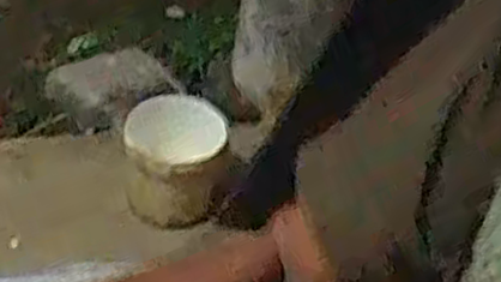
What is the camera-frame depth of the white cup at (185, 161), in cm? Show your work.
Edge pixels: (176, 93), (176, 229)
Actual span parallel to the image plane: about 17.5 cm
Span in the image = 229 - 93 = 136 px
Focal length: about 860 px
Distance = focal length * actual span / span in the image = 860 * 17.5 / 136 = 110.7 cm
